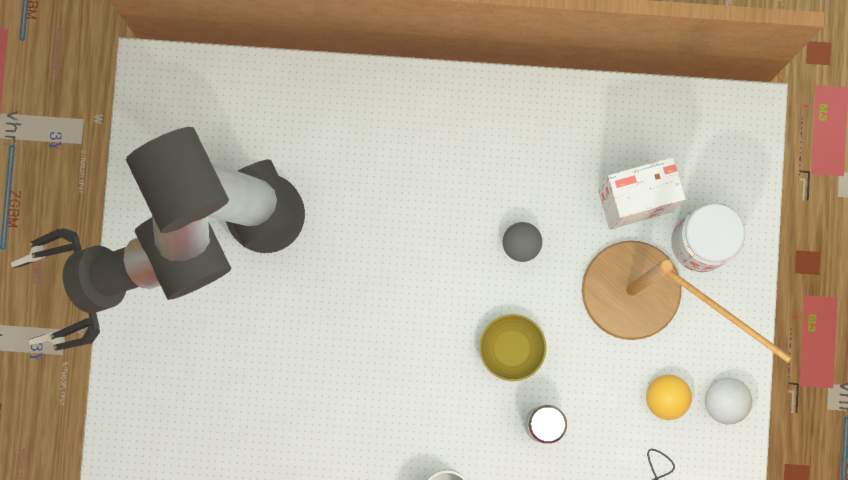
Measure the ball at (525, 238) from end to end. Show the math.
Real size ~ 5.5 cm
Edge pixels: (508, 255), (536, 228)
Apparent size = sqrt((536 - 508)**2 + (255 - 228)**2) = 39 px
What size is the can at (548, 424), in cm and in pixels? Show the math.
Real size ~ 5.7 cm
Edge pixels: (524, 424), (566, 424)
Apparent size = 566 - 524 = 42 px
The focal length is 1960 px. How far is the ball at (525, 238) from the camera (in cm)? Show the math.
Distance = focal length * real size / apparent size = 1960 * 5.5 / 39 = 276.4 cm
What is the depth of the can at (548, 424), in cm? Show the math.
Distance = focal length * real size / apparent size = 1960 * 5.7 / 42 = 266.0 cm
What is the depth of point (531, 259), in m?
2.804
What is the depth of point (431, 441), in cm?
281.2
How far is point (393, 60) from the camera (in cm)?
286.6
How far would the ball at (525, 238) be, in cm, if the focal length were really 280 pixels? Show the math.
Distance = focal length * real size / apparent size = 280 * 5.5 / 39 = 39.5 cm
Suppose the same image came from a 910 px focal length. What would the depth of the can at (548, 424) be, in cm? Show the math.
Distance = focal length * real size / apparent size = 910 * 5.7 / 42 = 123.5 cm
